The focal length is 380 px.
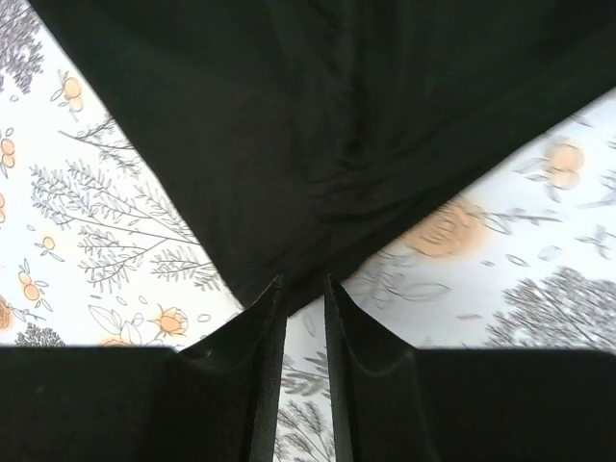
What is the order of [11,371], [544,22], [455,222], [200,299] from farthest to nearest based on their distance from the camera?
[200,299] > [455,222] > [544,22] > [11,371]

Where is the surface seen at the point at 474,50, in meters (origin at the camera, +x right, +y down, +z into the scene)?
(0.061, -0.068, 0.137)

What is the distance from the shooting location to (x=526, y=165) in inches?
5.67

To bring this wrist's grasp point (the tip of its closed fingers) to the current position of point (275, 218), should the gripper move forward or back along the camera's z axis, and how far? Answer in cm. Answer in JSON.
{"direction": "forward", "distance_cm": 2.5}

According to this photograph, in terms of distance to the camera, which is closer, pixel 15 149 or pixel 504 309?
pixel 504 309

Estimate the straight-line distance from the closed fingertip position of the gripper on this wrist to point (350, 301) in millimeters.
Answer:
37

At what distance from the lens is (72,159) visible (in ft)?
0.664

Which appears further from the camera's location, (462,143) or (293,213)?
(293,213)

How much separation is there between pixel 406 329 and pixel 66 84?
8.20 inches

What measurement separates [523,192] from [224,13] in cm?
14.1

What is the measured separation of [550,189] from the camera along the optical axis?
0.472 ft

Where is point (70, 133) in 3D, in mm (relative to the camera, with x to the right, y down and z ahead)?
(-126, -54, 198)

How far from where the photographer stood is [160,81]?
0.569 feet

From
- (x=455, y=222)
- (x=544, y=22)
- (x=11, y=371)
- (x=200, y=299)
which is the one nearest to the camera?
(x=11, y=371)

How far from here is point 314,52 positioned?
151mm

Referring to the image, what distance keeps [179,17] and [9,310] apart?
0.732 ft

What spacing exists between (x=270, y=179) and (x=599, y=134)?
0.128m

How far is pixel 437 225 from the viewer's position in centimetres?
15.9

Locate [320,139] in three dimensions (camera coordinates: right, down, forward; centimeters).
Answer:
(0.5, -4.0, 15.9)

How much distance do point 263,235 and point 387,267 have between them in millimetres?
59

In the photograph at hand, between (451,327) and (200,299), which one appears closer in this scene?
(451,327)

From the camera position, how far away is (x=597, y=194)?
5.52 inches

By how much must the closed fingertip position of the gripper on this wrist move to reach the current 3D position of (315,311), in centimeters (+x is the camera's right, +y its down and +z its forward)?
(0.5, 1.8, 3.7)

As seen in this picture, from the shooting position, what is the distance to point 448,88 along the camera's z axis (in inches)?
5.61

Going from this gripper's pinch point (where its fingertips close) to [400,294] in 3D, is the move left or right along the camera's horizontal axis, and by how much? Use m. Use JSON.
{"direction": "right", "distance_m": 0.043}

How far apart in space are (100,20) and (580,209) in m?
0.221

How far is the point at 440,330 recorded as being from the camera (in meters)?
0.171
